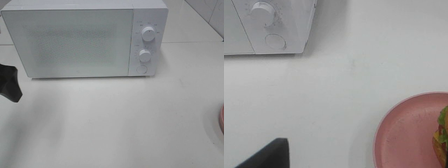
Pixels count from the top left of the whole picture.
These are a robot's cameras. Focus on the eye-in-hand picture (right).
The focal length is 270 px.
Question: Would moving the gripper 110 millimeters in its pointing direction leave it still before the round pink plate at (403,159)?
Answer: yes

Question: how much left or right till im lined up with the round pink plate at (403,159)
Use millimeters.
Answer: right: 50

